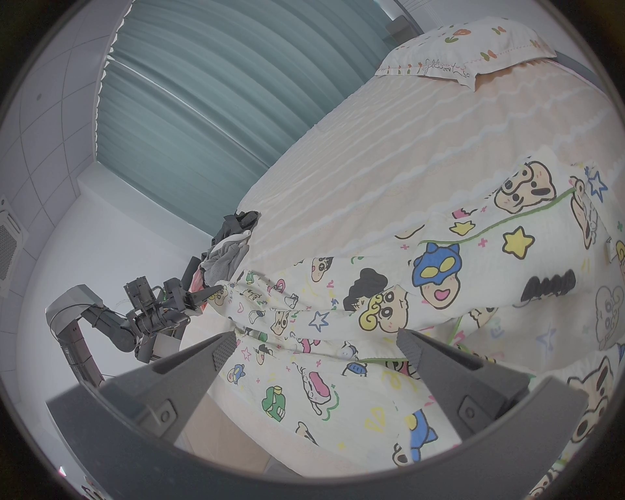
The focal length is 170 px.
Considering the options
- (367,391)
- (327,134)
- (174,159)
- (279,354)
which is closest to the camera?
(367,391)

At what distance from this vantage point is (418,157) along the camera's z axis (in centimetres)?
20.3

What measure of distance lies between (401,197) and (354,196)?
89 millimetres

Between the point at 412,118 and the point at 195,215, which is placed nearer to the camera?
the point at 412,118

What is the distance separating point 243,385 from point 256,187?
1.372 metres

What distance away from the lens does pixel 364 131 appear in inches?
14.80

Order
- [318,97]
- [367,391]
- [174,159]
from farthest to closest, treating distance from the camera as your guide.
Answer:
[174,159] > [318,97] > [367,391]

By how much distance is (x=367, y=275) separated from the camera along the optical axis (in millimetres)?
176

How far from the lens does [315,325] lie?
176 millimetres

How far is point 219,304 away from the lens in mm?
339

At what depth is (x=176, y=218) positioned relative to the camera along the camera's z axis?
7.062 ft

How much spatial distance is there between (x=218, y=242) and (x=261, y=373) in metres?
0.617

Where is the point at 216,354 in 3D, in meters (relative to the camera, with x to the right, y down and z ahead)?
(-0.049, 0.053, 0.071)

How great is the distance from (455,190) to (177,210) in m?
2.940

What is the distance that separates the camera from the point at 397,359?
0.357 ft

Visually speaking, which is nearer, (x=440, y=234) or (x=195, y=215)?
(x=440, y=234)

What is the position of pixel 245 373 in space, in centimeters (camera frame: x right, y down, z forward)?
(-11.2, 20.5, 23.2)

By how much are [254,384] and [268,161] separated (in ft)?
5.698

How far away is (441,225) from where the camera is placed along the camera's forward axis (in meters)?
0.132

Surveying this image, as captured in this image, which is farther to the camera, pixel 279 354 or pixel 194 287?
pixel 194 287

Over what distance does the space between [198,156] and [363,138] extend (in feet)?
6.159

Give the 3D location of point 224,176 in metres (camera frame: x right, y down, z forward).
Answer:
(-0.979, -0.827, 1.654)

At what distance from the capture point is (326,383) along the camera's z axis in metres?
0.144
